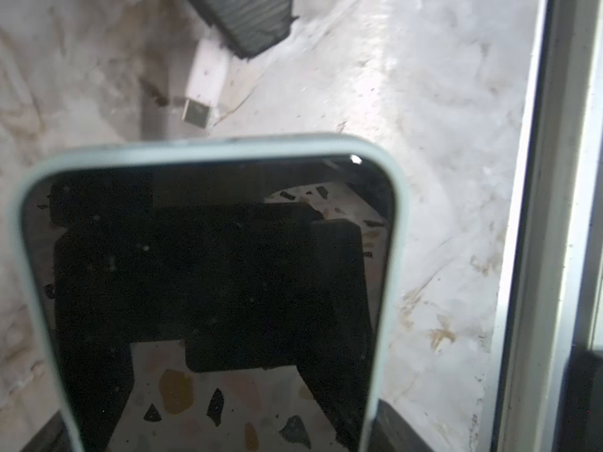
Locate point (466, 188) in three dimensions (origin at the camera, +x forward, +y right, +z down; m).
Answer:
(0.174, 0.069, -0.015)

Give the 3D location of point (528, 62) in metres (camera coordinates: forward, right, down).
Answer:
(0.176, 0.094, -0.066)

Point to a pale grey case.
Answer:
[206,277]

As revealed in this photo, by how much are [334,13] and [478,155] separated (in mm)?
85

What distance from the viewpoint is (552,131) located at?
7.31 inches

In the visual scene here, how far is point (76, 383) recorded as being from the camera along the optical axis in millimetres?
66

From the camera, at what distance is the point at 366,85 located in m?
0.158

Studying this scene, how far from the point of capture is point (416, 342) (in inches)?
6.90

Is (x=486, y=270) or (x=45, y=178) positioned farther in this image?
(x=486, y=270)

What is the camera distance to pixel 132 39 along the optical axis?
130 millimetres

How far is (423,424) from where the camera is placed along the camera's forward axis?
0.180 meters

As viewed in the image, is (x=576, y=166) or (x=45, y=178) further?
(x=576, y=166)

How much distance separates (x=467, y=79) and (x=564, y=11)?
0.170 feet

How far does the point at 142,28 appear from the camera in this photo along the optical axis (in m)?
0.131

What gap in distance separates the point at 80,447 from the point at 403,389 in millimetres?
143

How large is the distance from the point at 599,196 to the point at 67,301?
0.221 m

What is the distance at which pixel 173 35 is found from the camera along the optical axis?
134 mm
